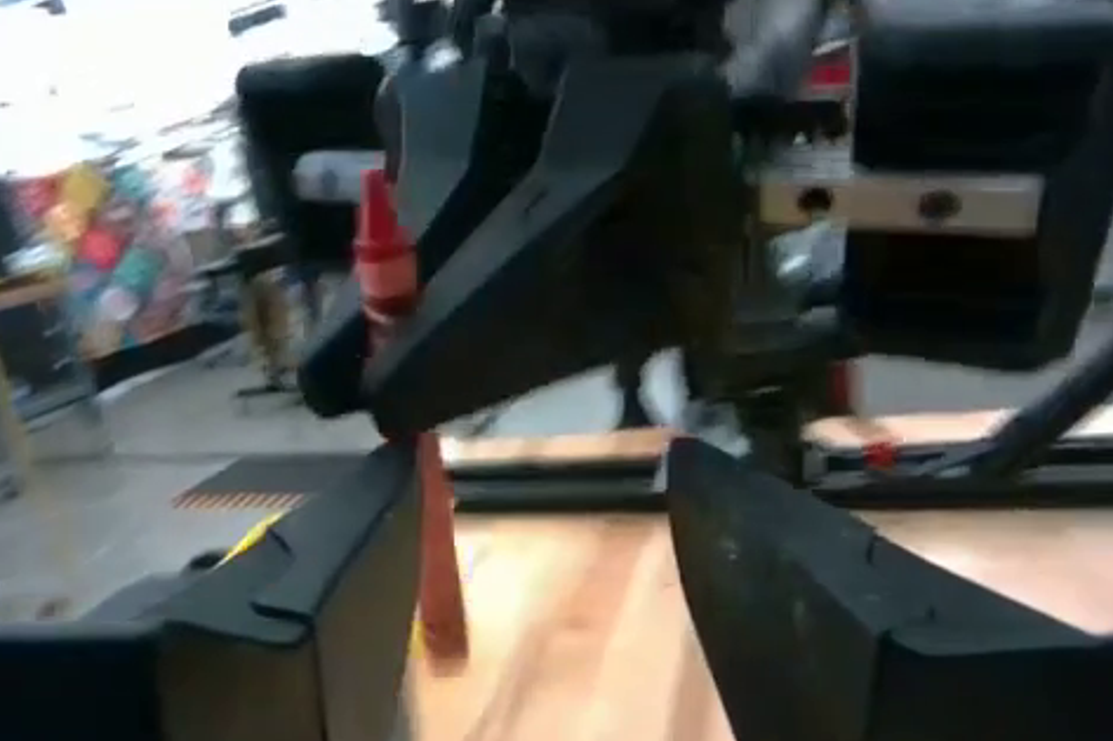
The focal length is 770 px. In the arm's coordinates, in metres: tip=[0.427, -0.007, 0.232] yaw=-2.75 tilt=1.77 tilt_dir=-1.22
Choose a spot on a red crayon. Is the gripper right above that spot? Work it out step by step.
Red crayon: pixel (387, 271)
Spot straight below the gripper: below the picture
Offset right in the picture ~ -0.019 m
Offset up in the picture ~ 0.013 m
Picture right, in the arm's axes = (cos(yaw), sin(yaw)) = (cos(-2.75), sin(-2.75)) = (-0.924, -0.382)
Picture up, in the arm's axes = (-sin(yaw), cos(yaw)) = (0.382, -0.924)
Move = offset right * picture right + offset up * picture up = -0.019 * (-0.924, -0.382) + 0.013 * (0.382, -0.924) = (0.023, -0.005) m
Goal = tip + move = (0.427, -0.007) + (0.023, -0.005) = (0.450, -0.012) m
Distance to move = sqrt(0.023**2 + (-0.005)**2) = 0.024 m
Lined up (within 0.02 m)? 0.024 >= 0.02, so no
